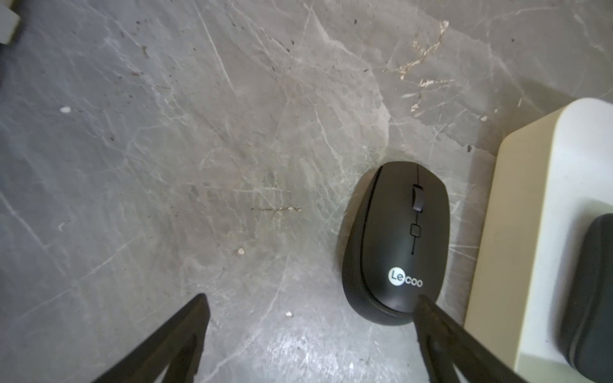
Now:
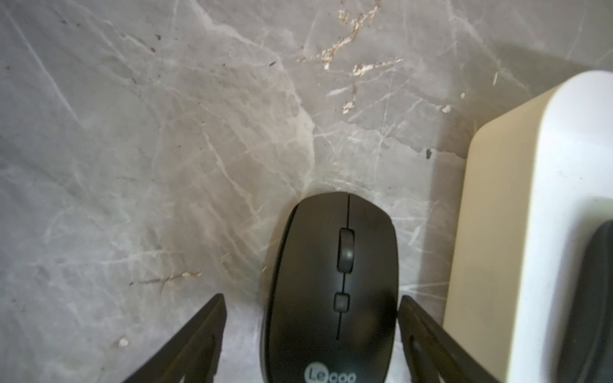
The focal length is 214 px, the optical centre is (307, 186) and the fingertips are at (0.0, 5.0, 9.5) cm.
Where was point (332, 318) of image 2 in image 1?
[409, 239]
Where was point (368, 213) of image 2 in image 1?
[431, 178]
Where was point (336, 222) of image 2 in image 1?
[410, 180]
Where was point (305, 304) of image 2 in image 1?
[390, 228]
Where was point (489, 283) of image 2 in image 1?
[512, 245]
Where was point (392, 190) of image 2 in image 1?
[441, 171]
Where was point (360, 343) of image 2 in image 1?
[427, 260]
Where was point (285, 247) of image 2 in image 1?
[374, 191]
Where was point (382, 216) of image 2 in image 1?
[440, 183]
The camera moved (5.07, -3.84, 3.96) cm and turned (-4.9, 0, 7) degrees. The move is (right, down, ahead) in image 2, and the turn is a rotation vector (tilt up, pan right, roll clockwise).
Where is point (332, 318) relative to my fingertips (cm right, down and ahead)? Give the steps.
Same point in image 1: (409, 239)
Lens distortion: small
Corrected for the turn = (409, 239) rotated by (4.9, 0, -7) degrees = (412, 207)
Shift in y = 207 − 318 = -111 px
Pixels from centre = 207 − 186 = 21 px
Depth = (focal length × move down − pixels from centre × move ahead) ÷ shift = (214 × (-3.84) − 21 × 3.96) ÷ (-111) = (-821.76 − 83.16) ÷ (-111) = -904.92 ÷ (-111) = 8.2 cm
Right of the camera ≈ 0.9 cm
Down from the camera ≈ 4.7 cm
Offset = (right, down, depth) − fingertips = (0.9, 4.7, 8.2) − (0.0, 5.0, 9.5) = (0.9, -0.3, -1.3) cm
Is that point where the fingertips would close? yes
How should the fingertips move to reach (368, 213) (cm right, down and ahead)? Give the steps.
Same point in image 1: (431, 178)
Lens distortion: small
Corrected for the turn = (431, 178) rotated by (4.9, 0, -7) degrees = (429, 144)
Shift in y = 144 − 213 = -69 px
Pixels from centre = 144 − 186 = -42 px
Depth = (focal length × move down − pixels from centre × move ahead) ÷ shift = (214 × (-3.84) − (-42) × 3.96) ÷ (-69) = (-821.76 − (-166.32)) ÷ (-69) = -655.44 ÷ (-69) = 9.5 cm
Right of the camera = (x − centre x) × depth ÷ focal length = (368 − 307) × 9.5 ÷ 214 = 2.7 cm
Down from the camera = (y − centre y) × depth ÷ focal length = (213 − 186) × 9.5 ÷ 214 = 1.2 cm
Offset = (right, down, depth) − fingertips = (2.7, 1.2, 9.5) − (0.0, 5.0, 9.5) = (2.7, -3.8, 0.0) cm
Is that point where the fingertips would close? no
